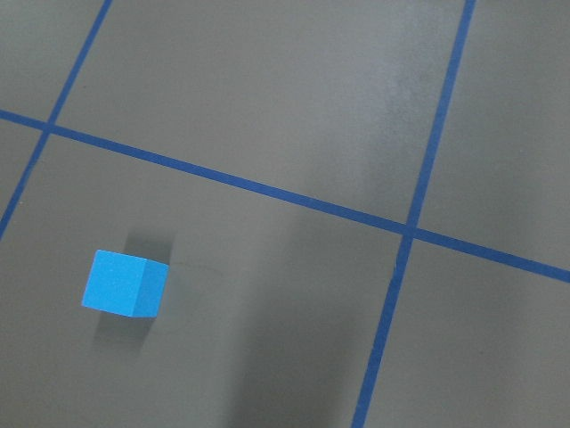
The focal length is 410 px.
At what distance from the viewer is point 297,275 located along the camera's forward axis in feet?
1.24

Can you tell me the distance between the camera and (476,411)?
1.095 ft

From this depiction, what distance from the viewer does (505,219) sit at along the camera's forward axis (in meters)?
0.36

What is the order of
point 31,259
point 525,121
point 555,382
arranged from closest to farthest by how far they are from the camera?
1. point 555,382
2. point 525,121
3. point 31,259

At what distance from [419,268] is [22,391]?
0.39 meters

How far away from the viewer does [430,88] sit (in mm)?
402

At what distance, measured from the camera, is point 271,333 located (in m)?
0.37

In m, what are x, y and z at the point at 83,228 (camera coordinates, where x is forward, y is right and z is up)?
(0.420, -0.207, -0.017)

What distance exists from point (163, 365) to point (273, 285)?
0.410 ft

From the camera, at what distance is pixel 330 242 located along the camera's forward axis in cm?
38.2

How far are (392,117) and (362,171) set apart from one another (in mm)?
63

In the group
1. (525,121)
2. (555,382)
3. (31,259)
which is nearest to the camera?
(555,382)

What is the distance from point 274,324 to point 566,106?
1.102 ft

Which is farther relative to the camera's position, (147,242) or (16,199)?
(16,199)

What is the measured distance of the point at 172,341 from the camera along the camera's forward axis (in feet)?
1.25

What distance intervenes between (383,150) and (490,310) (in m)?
0.17

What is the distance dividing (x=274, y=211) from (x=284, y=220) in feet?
0.04

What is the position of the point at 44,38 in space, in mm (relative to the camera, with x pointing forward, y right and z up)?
(481, -283, 204)

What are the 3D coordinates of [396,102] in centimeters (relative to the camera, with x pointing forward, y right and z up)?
(40.3, 11.0, 10.7)

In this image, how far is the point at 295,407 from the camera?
0.35 meters

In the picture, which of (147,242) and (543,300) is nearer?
(543,300)

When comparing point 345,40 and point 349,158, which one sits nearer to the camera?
point 349,158

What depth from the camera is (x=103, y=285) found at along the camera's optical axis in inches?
13.30
